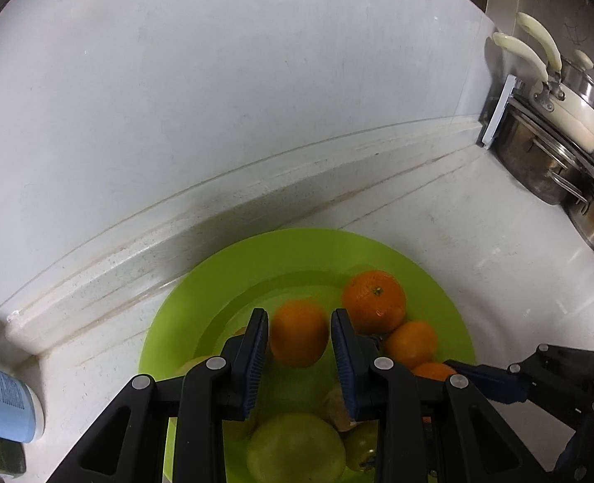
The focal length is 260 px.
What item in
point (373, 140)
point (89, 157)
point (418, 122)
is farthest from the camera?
point (418, 122)

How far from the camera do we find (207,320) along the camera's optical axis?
15.4cm

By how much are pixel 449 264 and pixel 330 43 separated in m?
0.209

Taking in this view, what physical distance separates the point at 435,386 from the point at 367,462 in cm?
6.8

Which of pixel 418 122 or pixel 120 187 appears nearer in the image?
pixel 120 187

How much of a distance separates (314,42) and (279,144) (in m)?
0.081

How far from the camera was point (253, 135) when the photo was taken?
0.162 metres

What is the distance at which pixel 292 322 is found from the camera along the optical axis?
0.334ft

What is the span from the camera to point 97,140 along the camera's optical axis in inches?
3.86

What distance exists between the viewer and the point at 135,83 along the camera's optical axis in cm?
9.2

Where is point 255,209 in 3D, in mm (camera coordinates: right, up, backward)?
(-31, 25, -192)

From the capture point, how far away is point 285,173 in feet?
0.644

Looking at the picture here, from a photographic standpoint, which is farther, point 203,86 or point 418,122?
point 418,122

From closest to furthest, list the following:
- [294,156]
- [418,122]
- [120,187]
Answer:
[120,187], [294,156], [418,122]

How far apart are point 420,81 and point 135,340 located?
35.4 cm

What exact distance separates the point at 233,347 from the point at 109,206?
0.391 ft

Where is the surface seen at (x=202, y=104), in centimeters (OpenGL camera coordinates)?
(-5.4, 8.0, -12.5)

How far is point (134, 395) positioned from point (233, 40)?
0.167 metres

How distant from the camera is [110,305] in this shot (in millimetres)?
158

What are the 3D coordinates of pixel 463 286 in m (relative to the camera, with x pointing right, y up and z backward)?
(0.150, -0.039, -0.192)

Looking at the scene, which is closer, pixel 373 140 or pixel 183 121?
pixel 183 121

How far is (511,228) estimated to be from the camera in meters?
0.245

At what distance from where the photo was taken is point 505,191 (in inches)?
11.62
